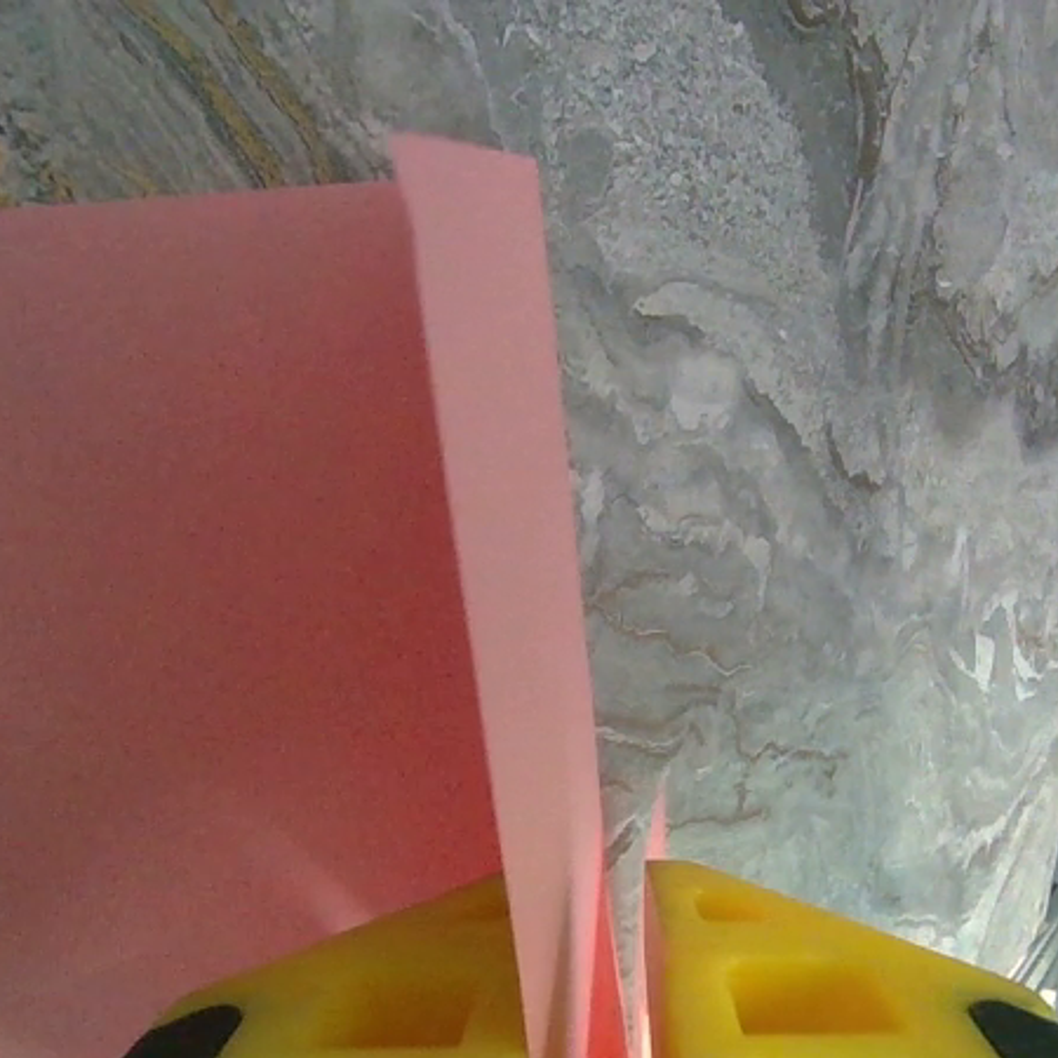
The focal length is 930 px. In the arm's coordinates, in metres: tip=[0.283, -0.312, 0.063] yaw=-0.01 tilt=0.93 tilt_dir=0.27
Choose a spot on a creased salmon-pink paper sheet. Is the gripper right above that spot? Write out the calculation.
Creased salmon-pink paper sheet: at (208, 647)
Going straight down, the gripper lands at: (355, 801)
Gap right in the image ≈ -0.016 m
Gap up in the image ≈ 0.024 m
Image right, in the arm's axes = (cos(yaw), sin(yaw)) = (cos(-0.01), sin(-0.01)) = (1.000, -0.010)
Image up, in the arm's axes = (-sin(yaw), cos(yaw)) = (0.010, 1.000)
Move = gap right × image right + gap up × image up = -0.016 × (1.000, -0.010) + 0.024 × (0.010, 1.000) = (-0.016, 0.024) m
Goal = tip + move = (0.283, -0.312) + (-0.016, 0.024) = (0.267, -0.288) m
Length of the move = √((-0.016)² + 0.024²) = 0.029 m
Lined up (within 0.02 m)? 0.029 ≥ 0.02, so no
